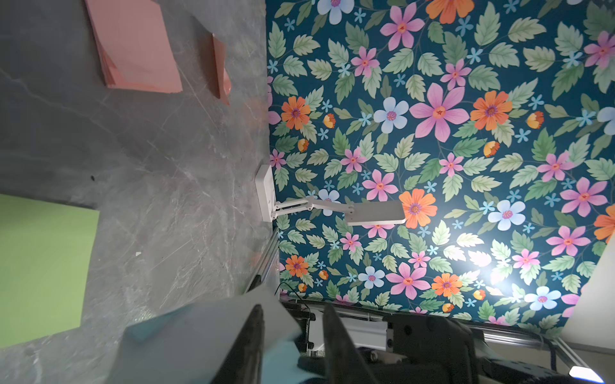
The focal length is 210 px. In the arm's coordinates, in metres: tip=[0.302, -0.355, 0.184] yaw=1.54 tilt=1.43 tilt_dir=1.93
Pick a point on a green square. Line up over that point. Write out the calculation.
Green square: at (48, 232)
Spot straight below the gripper: (297, 314)
Gap right in the image ≈ 0.015 m (as if seen from straight overhead; perspective puts the point's pixel left of the landing spot)
Gap up in the image ≈ 0.024 m
Image right, in the arm's axes = (cos(yaw), sin(yaw)) = (cos(1.54), sin(1.54)) = (0.031, 1.000)
Image up, in the arm's axes = (-sin(yaw), cos(yaw)) = (-1.000, 0.031)
Move = gap right × image right + gap up × image up = 0.015 × (0.031, 1.000) + 0.024 × (-1.000, 0.031) = (-0.024, 0.016) m
Target = tip + move = (0.302, -0.355) + (-0.024, 0.016) = (0.278, -0.339) m
Distance to move = √((-0.024)² + 0.016²) = 0.029 m
Already lined up (within 0.02 m)? 0.029 ≥ 0.02, so no
